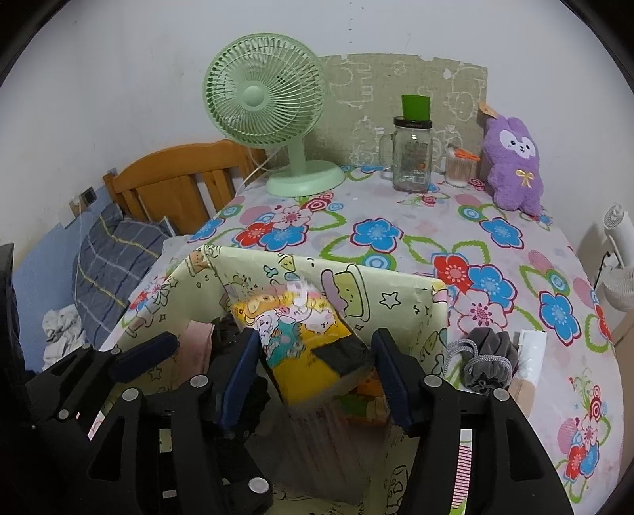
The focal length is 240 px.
1. Tell me how far it is between the grey drawstring pouch located at (485, 361) and the flowered tablecloth located at (455, 237). (Unit: centimeters) Round it. Leave out the unit.
21
2. The flowered tablecloth located at (455, 237) further away than the grey drawstring pouch located at (485, 361)? Answer yes or no.
yes
3. how far away is the yellow cartoon snack bag located at (300, 340) from the camera in this shot
(Unit: centimeters) Round it. Leave out the unit.
11
4. Distance of the spot at (378, 67) relative to the spot at (366, 351), in centimeters? Round it. Leave out the unit.
56
5. In this picture, how far from the camera is the spot at (254, 255), in centimeters? Round it. Leave out the unit.
17
6. Can you measure the yellow cartoon snack bag located at (300, 340) to the spot at (253, 442), in centimeters? Round it. Leave out the unit.
12
7. Which object has the greater depth, the spot at (366, 351) or the spot at (351, 68)?
spot at (351, 68)
8. What's the depth of the spot at (217, 202) in this frame, in centimeters? Round it. Leave out the unit.
74
